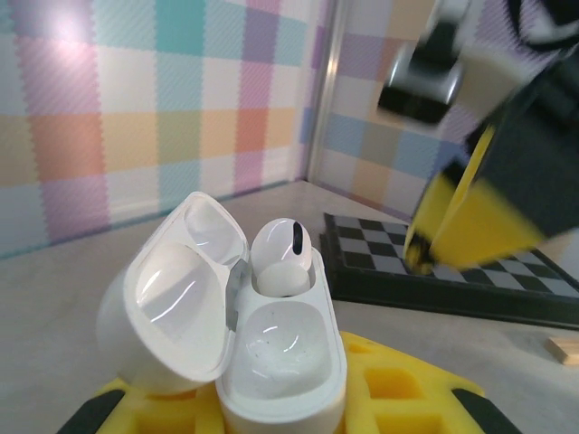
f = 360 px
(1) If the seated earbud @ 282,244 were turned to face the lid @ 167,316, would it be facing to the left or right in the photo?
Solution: left
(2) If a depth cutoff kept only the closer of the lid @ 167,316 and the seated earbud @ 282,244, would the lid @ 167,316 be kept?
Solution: yes
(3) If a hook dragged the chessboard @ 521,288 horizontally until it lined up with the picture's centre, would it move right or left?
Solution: left
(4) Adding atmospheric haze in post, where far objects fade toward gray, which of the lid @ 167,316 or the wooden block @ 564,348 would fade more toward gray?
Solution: the wooden block
